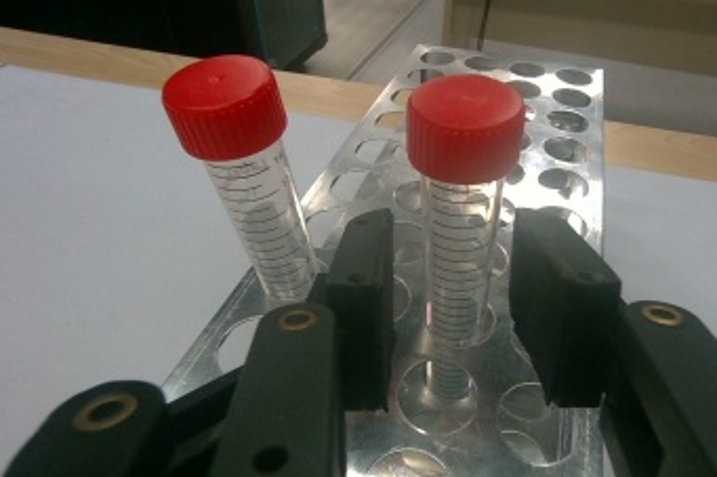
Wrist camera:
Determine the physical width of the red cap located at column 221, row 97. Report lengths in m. Just about 0.020 metres.
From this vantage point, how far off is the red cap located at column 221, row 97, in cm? Around 8.1 centimetres.
